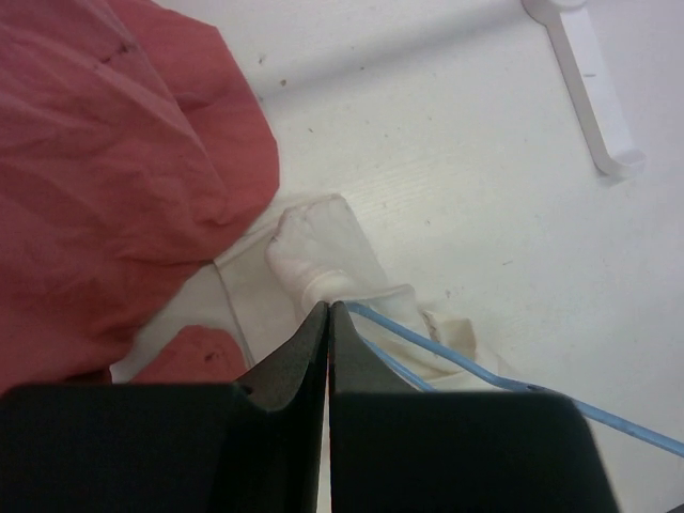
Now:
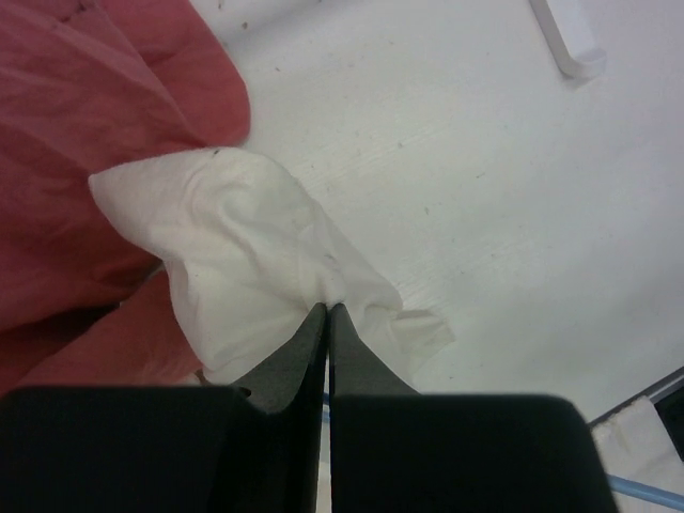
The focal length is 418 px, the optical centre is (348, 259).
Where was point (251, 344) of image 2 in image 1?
hidden
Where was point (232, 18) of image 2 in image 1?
[271, 74]
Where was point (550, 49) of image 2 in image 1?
[588, 145]
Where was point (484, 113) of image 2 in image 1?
[517, 200]
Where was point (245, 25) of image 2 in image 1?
[283, 82]
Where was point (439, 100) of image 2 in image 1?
[473, 182]
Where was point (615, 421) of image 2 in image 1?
out of view
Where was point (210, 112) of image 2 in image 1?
[236, 165]
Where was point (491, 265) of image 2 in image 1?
[509, 359]
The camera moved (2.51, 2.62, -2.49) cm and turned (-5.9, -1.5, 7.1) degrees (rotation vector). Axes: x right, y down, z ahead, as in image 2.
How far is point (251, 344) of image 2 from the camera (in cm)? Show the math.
In image 1: hidden, so can't triangulate
Depth ≈ 16.4 cm
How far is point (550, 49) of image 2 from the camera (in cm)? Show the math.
In image 1: (588, 145)
Lens distortion: small
Without the rotation = (588, 145) rotated by (5.9, 1.5, -7.1) degrees = (593, 64)
Shift in x = 593 - 550 = 43 px
Pixels from centre = 593 - 348 = 245 px
Depth = (focal length * move right - pixels from centre * move ahead) / shift = (418 * 2.51 - 245 * (-2.49)) / 43 = (1049.18 - (-610.05)) / 43 = 1659.23 / 43 = 38.6 cm
